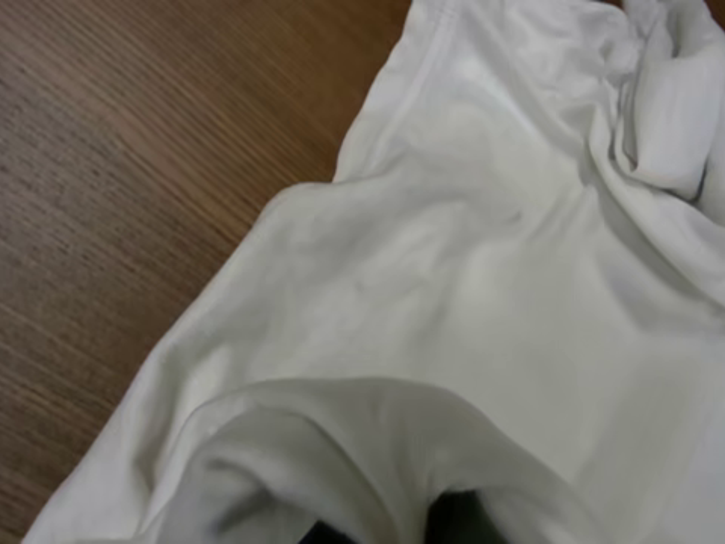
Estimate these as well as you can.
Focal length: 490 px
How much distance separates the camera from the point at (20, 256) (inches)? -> About 6.2 inches.
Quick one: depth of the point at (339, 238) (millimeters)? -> 169 millimeters from the camera.
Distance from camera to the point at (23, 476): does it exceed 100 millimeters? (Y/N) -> Y
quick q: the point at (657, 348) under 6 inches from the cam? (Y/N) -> N
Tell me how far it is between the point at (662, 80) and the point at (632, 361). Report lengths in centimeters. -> About 12.7 centimeters.
